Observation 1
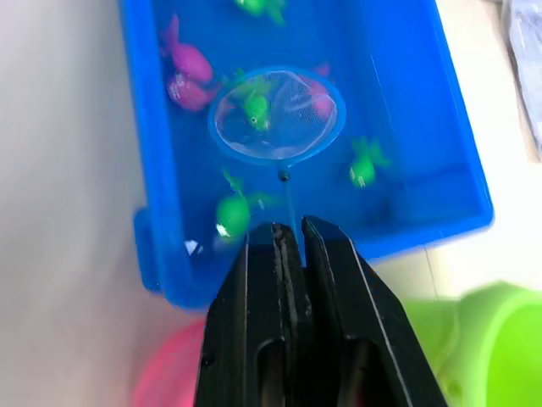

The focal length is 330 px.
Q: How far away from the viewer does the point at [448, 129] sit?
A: Around 22.0 cm
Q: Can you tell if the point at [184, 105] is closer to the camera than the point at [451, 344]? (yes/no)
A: No
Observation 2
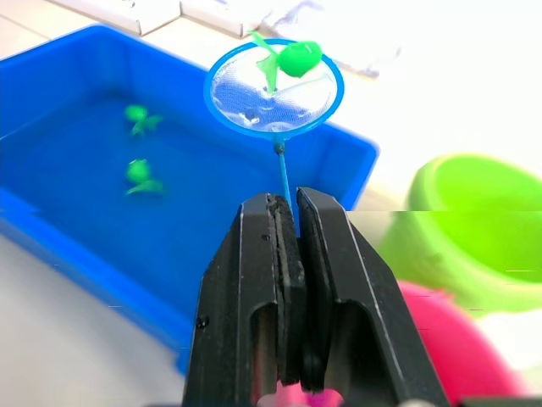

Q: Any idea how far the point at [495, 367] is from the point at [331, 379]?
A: Around 12.6 cm
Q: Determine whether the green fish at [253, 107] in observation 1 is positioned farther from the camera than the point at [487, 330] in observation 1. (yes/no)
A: Yes
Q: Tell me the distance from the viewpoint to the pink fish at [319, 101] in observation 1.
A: Around 18.8 cm
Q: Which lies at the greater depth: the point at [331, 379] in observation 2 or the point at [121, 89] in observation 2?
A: The point at [121, 89] in observation 2
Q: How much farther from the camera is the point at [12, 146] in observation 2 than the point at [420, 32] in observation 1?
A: 5.0 cm
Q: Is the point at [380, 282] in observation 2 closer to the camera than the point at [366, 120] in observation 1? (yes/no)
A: Yes
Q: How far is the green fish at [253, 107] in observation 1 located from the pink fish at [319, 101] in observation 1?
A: Around 3.8 cm
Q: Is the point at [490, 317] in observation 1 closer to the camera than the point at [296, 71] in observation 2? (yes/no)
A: Yes
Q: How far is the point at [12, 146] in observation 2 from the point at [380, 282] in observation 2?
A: Around 32.9 cm
